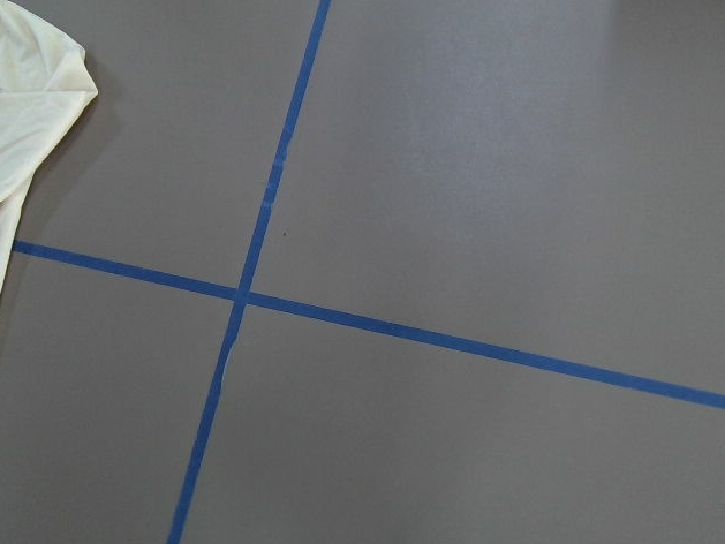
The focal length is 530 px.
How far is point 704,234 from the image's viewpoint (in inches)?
16.40

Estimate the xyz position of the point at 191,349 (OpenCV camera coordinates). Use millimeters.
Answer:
(-134, 61, 421)

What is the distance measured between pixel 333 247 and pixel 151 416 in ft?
0.63

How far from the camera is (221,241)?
437 millimetres

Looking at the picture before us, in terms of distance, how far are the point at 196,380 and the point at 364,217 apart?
0.18 meters

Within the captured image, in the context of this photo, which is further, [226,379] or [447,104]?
[447,104]

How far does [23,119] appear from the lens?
17.79 inches

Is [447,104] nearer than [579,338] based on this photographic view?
No

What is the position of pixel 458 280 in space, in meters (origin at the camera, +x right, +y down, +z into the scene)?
(0.076, 0.007, 0.420)

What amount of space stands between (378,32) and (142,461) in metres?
0.40

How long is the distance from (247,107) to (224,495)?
314 millimetres

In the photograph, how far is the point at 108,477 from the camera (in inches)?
15.97

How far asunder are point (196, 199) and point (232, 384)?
0.15 meters

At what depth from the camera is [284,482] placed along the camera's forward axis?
0.40m

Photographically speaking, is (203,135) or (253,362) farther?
(203,135)

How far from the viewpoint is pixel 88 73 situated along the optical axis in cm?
47.5

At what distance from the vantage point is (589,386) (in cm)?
40.0

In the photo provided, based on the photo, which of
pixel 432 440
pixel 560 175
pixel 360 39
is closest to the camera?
pixel 432 440

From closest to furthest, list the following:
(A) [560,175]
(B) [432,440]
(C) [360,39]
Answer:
(B) [432,440] → (A) [560,175] → (C) [360,39]

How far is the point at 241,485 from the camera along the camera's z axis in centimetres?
39.9

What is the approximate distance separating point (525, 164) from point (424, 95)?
103 mm

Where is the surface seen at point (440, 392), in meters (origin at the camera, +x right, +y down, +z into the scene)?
(0.059, 0.091, 0.404)

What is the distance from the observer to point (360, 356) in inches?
16.25
